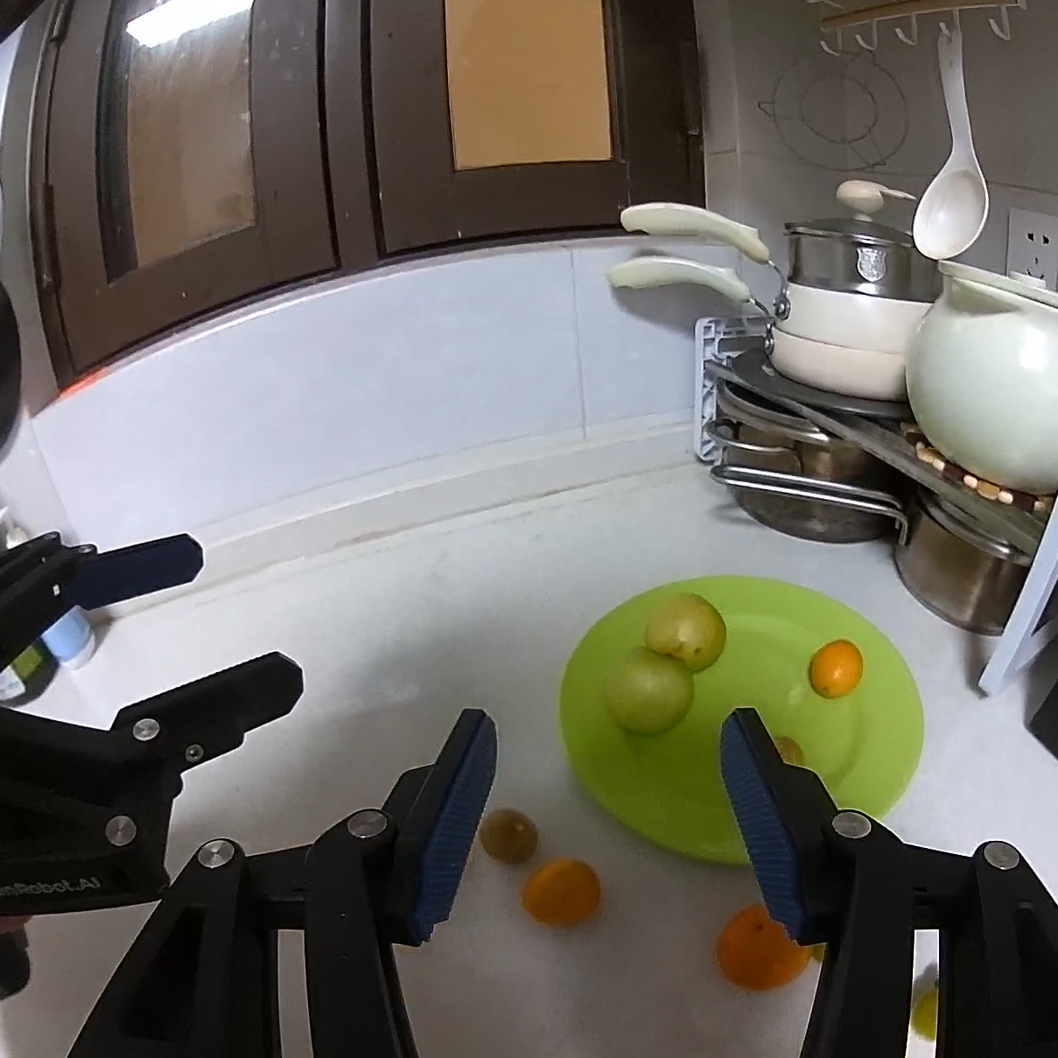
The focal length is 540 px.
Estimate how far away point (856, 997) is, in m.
0.042
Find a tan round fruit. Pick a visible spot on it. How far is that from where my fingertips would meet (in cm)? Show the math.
Where the fingertips would meet: at (612, 723), depth ≈ 12.9 cm
Tan round fruit: at (685, 630), depth ≈ 31.6 cm
Ahead = object depth − fingertip depth = 31.6 − 12.9 = 18.7 cm
Right of the fingertips ≈ 4.5 cm
Down from the fingertips ≈ -0.3 cm
Total distance = √(ahead² + right² + down²) = √(18.7² + 4.5² + (-0.3)²) = 19.2 cm
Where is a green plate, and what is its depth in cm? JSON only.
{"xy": [661, 784], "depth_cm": 26.8}
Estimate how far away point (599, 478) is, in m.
0.564
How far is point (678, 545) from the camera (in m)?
0.466
